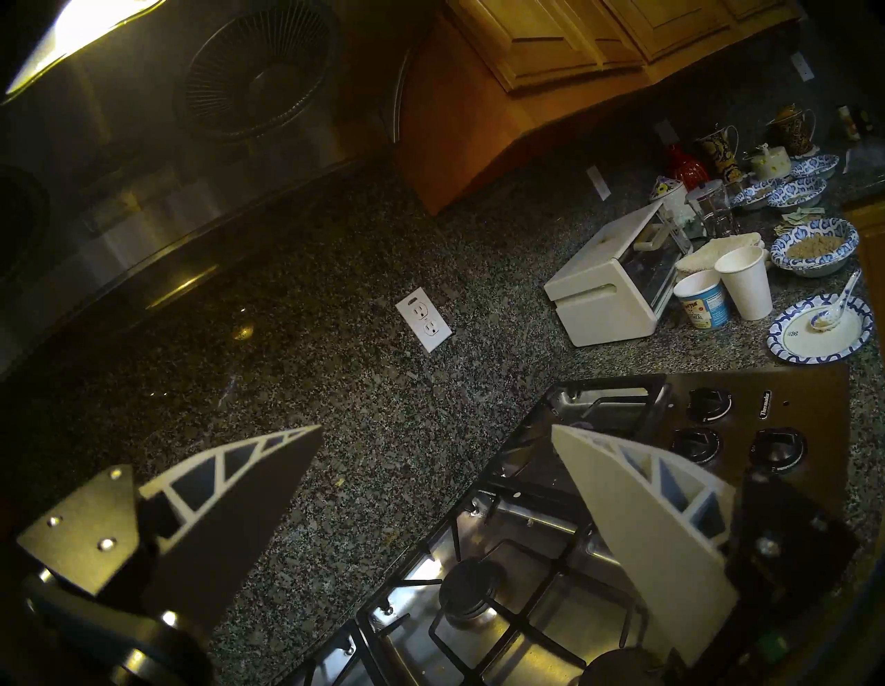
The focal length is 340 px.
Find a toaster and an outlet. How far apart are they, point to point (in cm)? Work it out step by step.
Toaster: pixel (609, 294), depth ≈ 68.1 cm
Outlet: pixel (416, 308), depth ≈ 64.7 cm
Offset across the image ≈ 40.2 cm
Depth offset = 68.1 - 64.7 = 3.4 cm
Distance = √(offset across the image² + depth offset²) = √(40.2² + 3.4²) = 40.3 cm
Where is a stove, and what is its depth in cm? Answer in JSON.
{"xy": [514, 594], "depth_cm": 36.4}
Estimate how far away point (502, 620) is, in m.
0.34
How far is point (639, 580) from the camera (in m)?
0.07
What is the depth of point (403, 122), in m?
0.59
